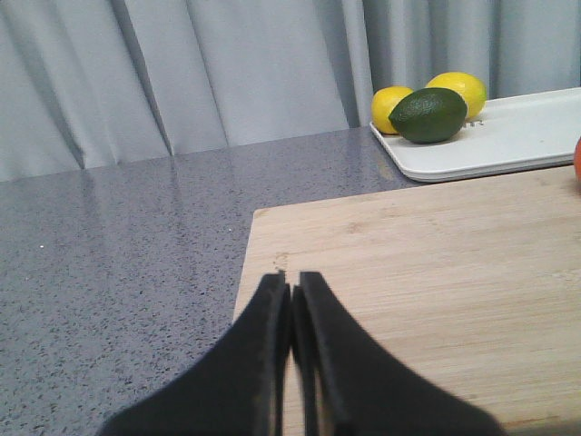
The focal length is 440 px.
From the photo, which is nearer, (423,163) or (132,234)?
(132,234)

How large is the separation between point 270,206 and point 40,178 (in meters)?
0.446

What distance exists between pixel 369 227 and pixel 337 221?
0.029 metres

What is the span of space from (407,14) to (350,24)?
0.274 ft

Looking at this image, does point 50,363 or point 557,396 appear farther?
point 50,363

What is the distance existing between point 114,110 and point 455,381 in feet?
1.981

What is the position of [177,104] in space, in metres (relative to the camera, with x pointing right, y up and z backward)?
(-0.167, 0.136, -0.655)

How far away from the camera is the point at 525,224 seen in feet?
0.967

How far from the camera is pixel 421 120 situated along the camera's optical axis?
50.3 cm

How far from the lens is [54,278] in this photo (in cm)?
36.5

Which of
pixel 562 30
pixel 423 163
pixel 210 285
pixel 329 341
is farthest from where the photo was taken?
pixel 562 30

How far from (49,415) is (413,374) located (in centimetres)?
22.2

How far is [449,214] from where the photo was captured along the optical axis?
0.325m

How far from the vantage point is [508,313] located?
21.7 centimetres

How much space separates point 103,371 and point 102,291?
96mm

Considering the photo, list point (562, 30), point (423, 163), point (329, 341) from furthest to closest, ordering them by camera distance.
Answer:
point (562, 30), point (423, 163), point (329, 341)

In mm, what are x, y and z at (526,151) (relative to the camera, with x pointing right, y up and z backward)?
(241, 48, -462)

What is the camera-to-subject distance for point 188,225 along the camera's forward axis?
42.2 cm

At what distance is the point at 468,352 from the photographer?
19.7 centimetres

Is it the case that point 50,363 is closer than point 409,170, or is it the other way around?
point 50,363

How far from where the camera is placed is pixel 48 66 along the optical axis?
24.50 inches

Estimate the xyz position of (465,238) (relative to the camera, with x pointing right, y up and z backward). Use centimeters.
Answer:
(11.3, -2.6, -29.0)

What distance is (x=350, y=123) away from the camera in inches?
27.35
